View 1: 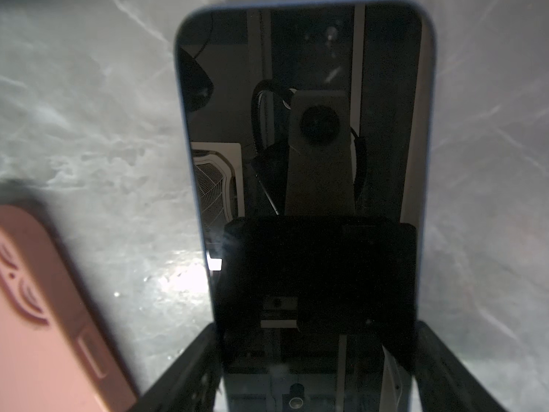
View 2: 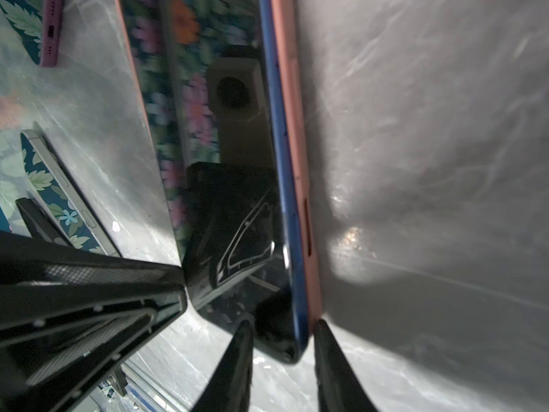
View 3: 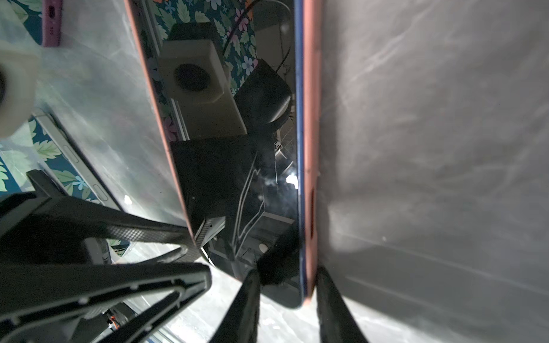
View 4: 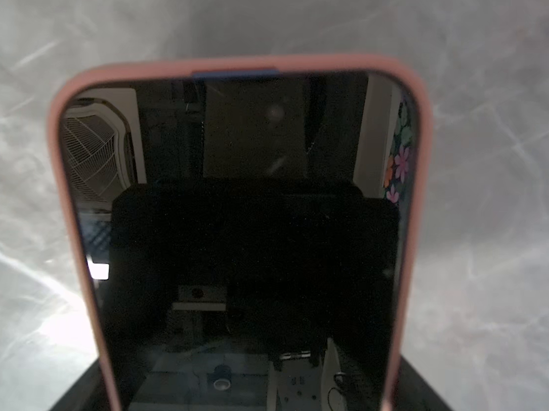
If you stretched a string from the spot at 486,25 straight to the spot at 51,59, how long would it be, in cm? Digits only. 13.8
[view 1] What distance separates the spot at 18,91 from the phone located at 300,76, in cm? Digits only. 9.1
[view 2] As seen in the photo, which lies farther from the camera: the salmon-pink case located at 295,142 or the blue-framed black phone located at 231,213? blue-framed black phone
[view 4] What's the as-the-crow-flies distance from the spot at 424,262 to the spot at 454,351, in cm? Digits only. 4.1
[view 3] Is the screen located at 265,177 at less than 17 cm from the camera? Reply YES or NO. YES
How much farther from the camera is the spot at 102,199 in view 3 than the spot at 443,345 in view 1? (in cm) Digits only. 11.7
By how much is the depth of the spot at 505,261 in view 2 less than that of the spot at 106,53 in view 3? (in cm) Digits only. 5.6
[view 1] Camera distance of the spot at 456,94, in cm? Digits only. 7.1
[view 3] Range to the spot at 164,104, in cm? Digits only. 8.5
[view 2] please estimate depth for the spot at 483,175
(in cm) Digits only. 5.9
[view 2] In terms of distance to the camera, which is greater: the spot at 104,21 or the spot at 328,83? spot at 104,21
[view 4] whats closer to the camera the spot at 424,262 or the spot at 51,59 spot at 51,59
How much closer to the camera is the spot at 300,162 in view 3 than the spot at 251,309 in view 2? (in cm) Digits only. 3.2
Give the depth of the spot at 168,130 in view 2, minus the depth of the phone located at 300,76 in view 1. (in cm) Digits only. 2.3
